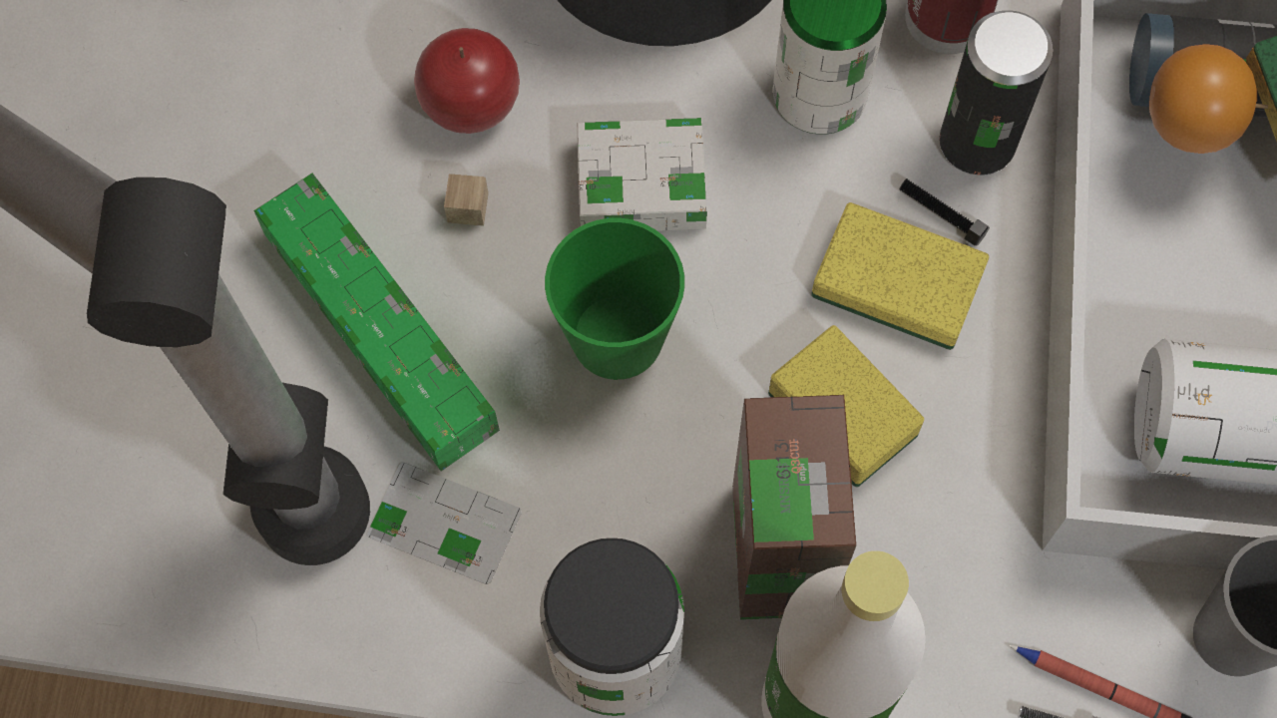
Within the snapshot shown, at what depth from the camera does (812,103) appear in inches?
49.93

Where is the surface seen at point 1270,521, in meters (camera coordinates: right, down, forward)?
(0.401, 0.103, 1.208)

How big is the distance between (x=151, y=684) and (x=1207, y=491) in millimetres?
681

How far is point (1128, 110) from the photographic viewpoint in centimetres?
131.3

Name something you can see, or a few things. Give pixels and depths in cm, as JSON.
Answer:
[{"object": "cup", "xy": [1250, 609], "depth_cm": 118.6}, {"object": "sponge", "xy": [866, 399], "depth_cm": 120.7}]

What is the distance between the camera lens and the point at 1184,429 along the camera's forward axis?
45.32 inches

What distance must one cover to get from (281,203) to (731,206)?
301mm

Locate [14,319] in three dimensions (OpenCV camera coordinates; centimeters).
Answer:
(-41.5, -2.6, 126.7)

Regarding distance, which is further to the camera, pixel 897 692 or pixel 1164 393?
pixel 1164 393

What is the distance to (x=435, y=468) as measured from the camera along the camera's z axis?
1.228 meters

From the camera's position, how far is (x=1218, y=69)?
3.940 feet

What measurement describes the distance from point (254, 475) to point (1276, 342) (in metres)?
0.666

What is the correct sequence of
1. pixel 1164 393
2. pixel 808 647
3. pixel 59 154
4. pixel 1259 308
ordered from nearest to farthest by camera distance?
pixel 59 154 < pixel 808 647 < pixel 1164 393 < pixel 1259 308

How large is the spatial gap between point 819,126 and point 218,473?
18.21 inches

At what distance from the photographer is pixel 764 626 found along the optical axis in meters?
1.189

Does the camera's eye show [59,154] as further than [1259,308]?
No

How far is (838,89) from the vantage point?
124.9 cm

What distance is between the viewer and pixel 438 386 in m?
1.206
